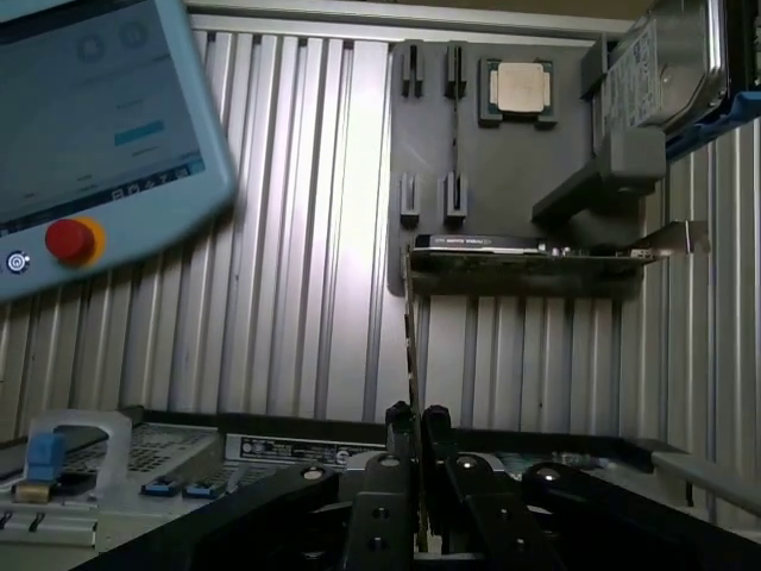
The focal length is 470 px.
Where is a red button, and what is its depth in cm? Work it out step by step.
Pixel: (69, 240)
Endpoints: (70, 220), (70, 263)
Apparent span = 263 − 220 = 43 px
True span ≈ 3.1 cm
Distance from the camera = focal length × true span / apparent span = 470 × 3.1 / 43 = 33.9 cm
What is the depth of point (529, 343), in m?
0.380
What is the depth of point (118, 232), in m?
0.348
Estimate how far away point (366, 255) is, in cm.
38.6
